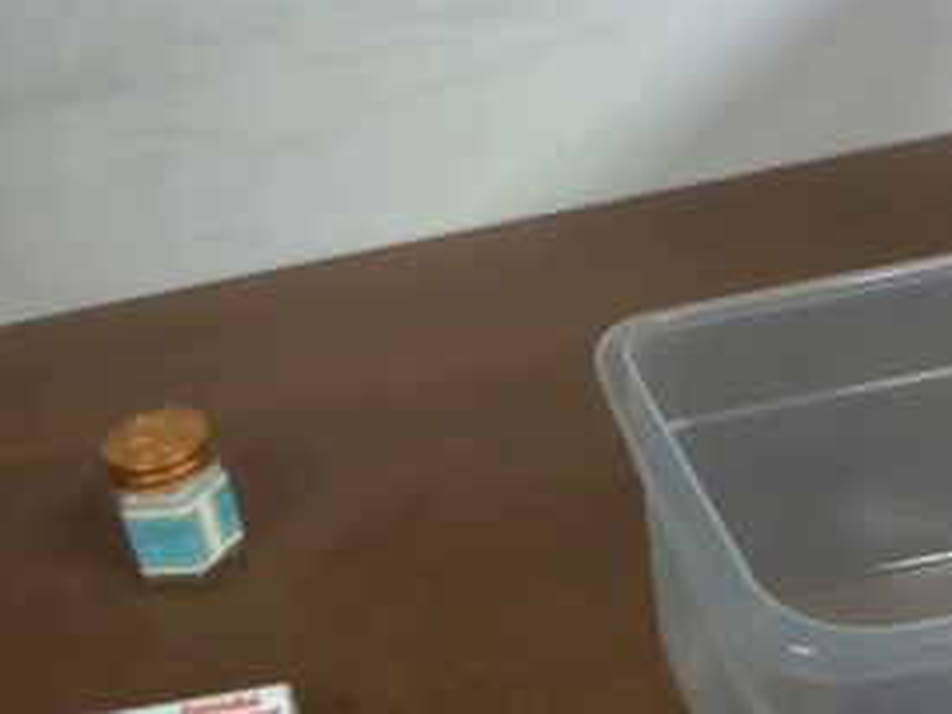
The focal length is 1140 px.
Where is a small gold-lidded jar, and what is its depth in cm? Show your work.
Location: (166, 467)
Edge pixels: (149, 414), (197, 575)
Apparent size = √((197 − 149)² + (575 − 414)²) = 168 px
Physical size ≈ 5.9 cm
Depth = focal length × physical size / apparent size = 1140 × 5.9 / 168 = 40.0 cm
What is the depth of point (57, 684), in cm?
37.5
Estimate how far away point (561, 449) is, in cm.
43.5
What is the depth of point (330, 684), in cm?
35.2
